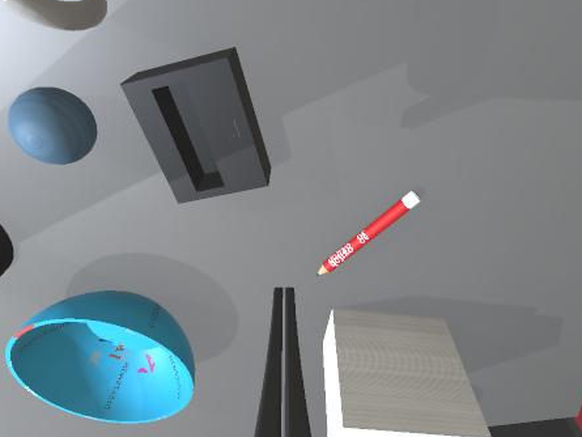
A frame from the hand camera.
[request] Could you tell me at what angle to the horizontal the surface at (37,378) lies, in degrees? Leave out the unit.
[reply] 82
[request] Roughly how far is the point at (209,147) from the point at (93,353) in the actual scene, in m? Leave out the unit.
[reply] 0.260
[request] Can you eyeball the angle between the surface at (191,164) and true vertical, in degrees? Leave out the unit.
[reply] 2
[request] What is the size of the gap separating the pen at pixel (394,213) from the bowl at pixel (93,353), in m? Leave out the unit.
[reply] 0.119
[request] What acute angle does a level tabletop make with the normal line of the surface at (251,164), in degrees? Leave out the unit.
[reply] 90
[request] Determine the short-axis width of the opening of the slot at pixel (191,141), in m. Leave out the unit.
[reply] 0.019
